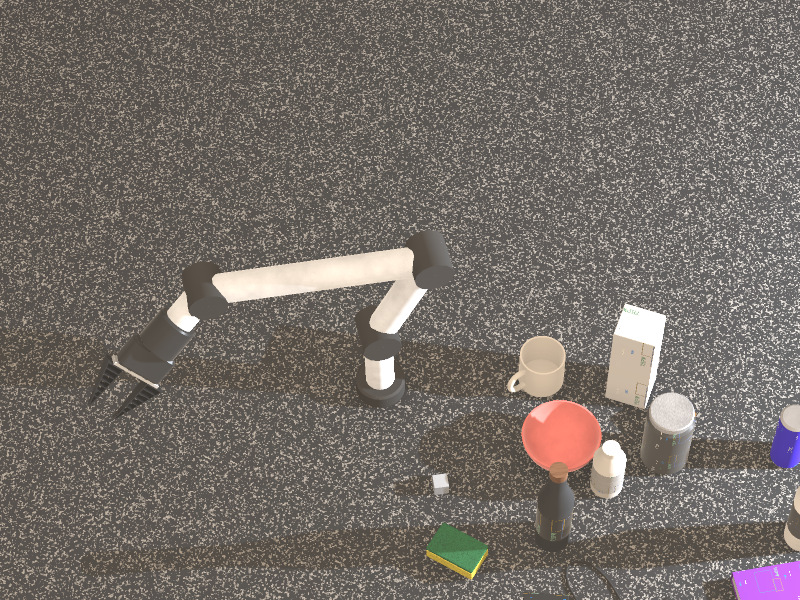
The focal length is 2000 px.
camera-to-cube at 440,484 distance: 3.4 m
camera-to-can at 787,438 distance: 3.4 m
camera-to-bottle at 608,470 distance: 3.4 m
camera-to-jar at 668,433 distance: 3.3 m
camera-to-pixel 782,599 distance: 3.3 m
camera-to-pixel 192,309 distance: 3.3 m
lens-to-pixel 266,292 distance: 3.3 m
